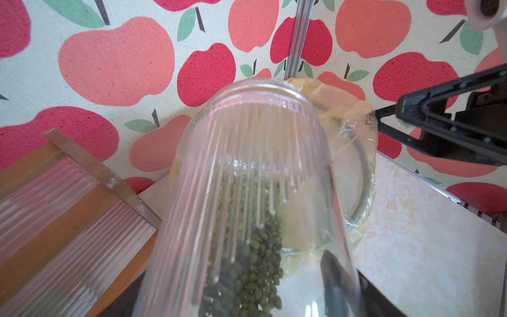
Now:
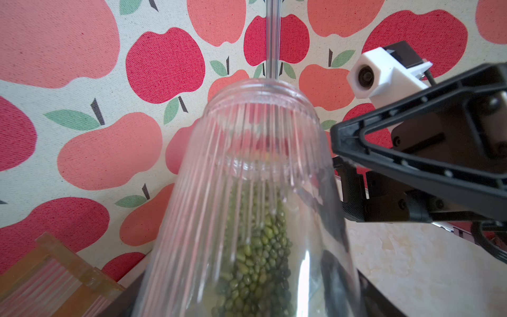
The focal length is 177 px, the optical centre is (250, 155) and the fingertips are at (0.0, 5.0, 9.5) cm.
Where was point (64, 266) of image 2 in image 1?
[79, 164]
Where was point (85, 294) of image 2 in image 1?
[103, 194]
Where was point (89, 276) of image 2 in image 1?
[106, 176]
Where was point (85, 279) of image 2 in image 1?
[103, 179]
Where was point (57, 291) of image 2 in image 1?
[74, 187]
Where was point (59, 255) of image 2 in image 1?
[74, 153]
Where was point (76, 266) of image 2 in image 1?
[92, 165]
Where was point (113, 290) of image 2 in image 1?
[130, 196]
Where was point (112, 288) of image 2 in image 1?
[130, 194]
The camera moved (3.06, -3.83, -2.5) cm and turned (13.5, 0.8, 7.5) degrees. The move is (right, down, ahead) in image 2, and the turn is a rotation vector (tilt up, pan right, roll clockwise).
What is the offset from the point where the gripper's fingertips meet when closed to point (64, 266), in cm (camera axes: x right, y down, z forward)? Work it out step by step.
In image 1: (79, 164)
Lens distortion: small, but non-square pixels can throw off triangulation
Depth ≈ 17.2 cm
Right of the camera ≈ -18.1 cm
Down from the camera ≈ 10.1 cm
From the fingertips = (right, down, depth) − fingertips = (-18.1, 10.1, 17.2) − (0.0, 5.0, 9.5) = (-18.1, 5.1, 7.7) cm
If I closed now, would that point be between the fingertips? no
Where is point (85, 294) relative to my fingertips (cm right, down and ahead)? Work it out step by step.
In image 1: (103, 194)
Lens distortion: small, but non-square pixels can throw off triangulation
Depth ≈ 16.4 cm
Right of the camera ≈ -15.3 cm
Down from the camera ≈ 12.1 cm
From the fingertips = (right, down, depth) − fingertips = (-15.3, 12.1, 16.4) − (0.0, 5.0, 9.5) = (-15.3, 7.1, 6.9) cm
If I closed now, would that point be between the fingertips? no
